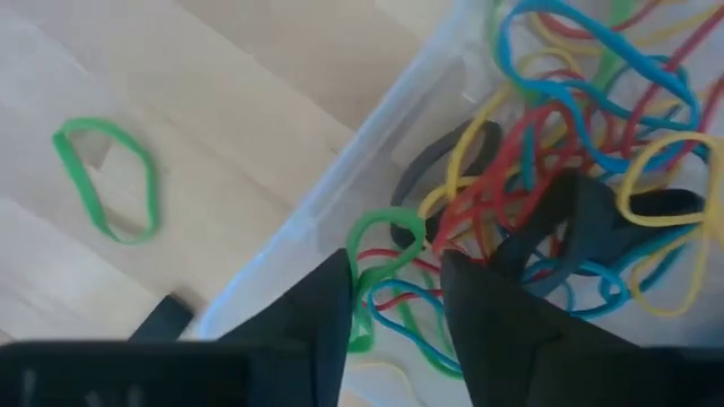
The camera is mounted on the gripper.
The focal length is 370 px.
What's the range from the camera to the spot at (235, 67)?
162 mm.
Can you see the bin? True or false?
True.
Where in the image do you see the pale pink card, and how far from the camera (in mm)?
I can't answer that: there isn't a pale pink card in the photo.
